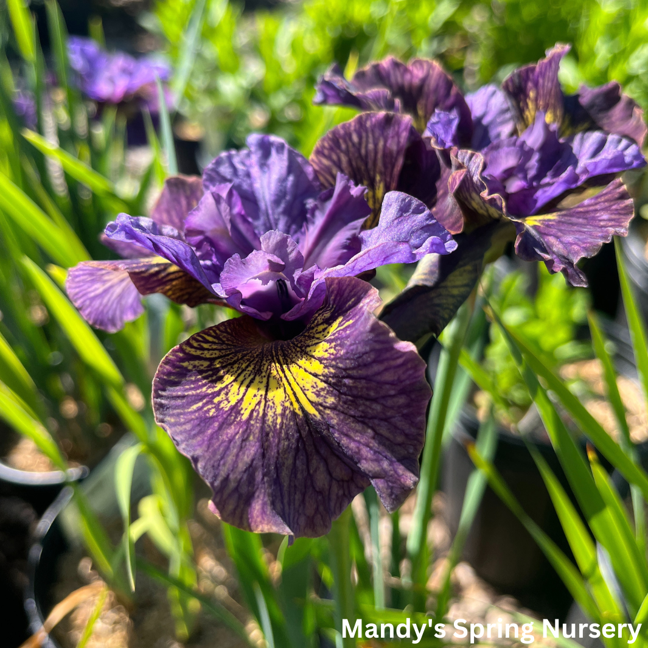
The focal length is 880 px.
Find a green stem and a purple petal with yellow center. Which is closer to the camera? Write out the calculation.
Green stem: at (432, 454), depth ≈ 30.3 cm
Purple petal with yellow center: at (297, 414), depth ≈ 23.5 cm
Compare the depths: 23.5 < 30.3
Answer: purple petal with yellow center
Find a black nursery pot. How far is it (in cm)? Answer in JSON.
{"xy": [502, 527], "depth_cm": 47.6}
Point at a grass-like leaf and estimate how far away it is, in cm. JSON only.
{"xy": [539, 537], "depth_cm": 30.4}
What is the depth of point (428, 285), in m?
0.257
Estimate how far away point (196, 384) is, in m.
0.241
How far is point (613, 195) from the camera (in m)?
0.261
